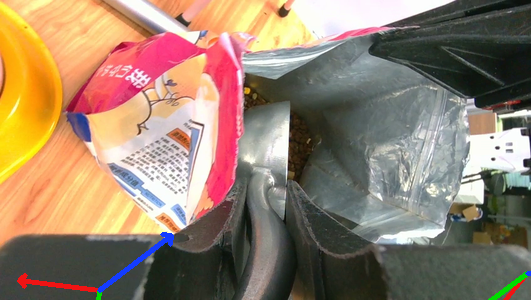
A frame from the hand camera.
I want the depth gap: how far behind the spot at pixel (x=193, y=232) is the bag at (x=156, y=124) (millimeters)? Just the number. 128
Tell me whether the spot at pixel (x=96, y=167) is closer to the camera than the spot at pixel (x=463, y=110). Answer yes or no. no
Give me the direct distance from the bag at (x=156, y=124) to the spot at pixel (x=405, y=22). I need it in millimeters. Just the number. 181
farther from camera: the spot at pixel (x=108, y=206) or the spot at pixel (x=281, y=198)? spot at pixel (x=108, y=206)
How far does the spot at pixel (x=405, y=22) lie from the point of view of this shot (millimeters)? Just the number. 158
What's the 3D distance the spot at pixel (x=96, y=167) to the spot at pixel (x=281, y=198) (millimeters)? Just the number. 276
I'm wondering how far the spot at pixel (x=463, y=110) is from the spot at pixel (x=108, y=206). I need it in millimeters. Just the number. 374
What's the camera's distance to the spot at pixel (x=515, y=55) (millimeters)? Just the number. 154
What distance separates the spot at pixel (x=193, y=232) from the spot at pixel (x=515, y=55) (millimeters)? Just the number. 197
